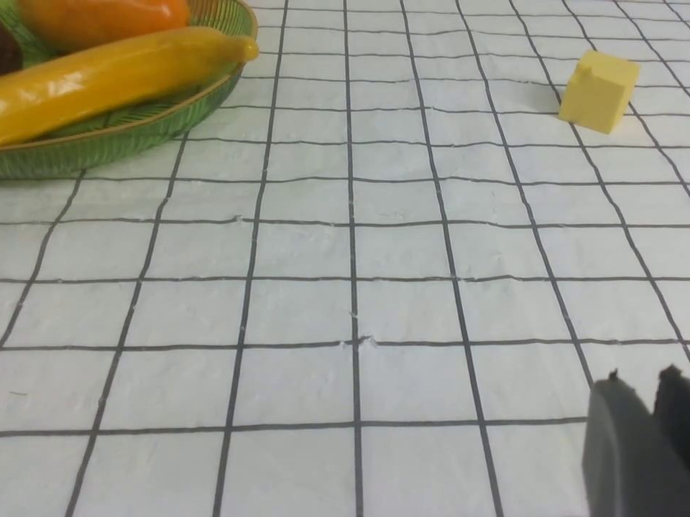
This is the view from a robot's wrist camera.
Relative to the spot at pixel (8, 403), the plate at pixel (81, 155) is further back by nine centimetres.
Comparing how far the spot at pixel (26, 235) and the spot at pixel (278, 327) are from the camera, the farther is the spot at pixel (26, 235).
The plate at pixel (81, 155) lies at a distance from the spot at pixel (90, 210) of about three centimetres.
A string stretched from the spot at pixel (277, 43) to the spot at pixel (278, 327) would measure twenty-nine centimetres.
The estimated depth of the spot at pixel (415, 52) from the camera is fifty centimetres.
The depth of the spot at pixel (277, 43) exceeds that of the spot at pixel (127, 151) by thirteen centimetres.
